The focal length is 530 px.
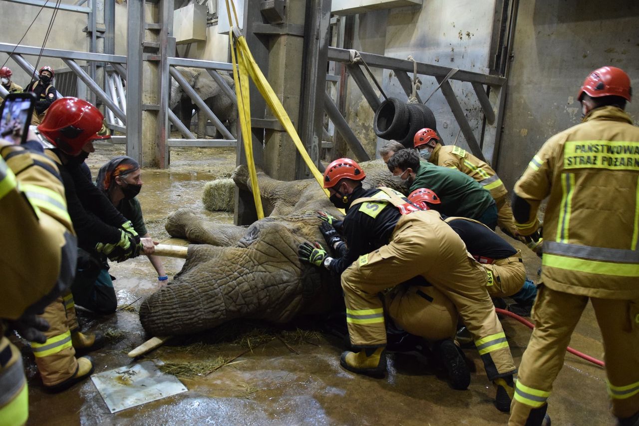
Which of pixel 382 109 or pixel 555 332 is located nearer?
pixel 555 332

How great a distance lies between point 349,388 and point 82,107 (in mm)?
2562

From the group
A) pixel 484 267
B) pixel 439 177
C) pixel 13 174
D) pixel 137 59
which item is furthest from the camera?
pixel 137 59

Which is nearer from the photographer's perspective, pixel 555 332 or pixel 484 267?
pixel 555 332

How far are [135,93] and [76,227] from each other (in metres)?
8.46

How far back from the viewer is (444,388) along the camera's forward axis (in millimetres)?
3781

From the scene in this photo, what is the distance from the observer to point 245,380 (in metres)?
3.65

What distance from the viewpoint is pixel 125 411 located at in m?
3.17

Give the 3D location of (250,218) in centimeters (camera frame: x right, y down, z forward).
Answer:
(-94, 8, 732)

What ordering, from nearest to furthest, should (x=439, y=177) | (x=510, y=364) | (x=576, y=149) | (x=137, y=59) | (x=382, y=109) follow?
(x=576, y=149) < (x=510, y=364) < (x=439, y=177) < (x=382, y=109) < (x=137, y=59)

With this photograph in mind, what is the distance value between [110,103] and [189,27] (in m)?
10.2

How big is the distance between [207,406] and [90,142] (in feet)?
6.17

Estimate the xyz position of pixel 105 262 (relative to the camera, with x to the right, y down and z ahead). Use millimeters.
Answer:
(-1782, 411, 4434)

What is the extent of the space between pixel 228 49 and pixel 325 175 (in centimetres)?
1659

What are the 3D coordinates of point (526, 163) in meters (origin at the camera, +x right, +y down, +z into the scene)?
(3.84, -0.92, 9.90)

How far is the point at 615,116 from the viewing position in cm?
306

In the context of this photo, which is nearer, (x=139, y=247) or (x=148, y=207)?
(x=139, y=247)

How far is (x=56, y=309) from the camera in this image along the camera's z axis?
337 centimetres

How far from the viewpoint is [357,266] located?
387cm

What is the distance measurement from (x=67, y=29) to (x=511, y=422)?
22.4m

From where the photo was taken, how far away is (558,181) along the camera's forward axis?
122 inches

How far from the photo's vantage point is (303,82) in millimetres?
6703

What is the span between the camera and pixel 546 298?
3.06m
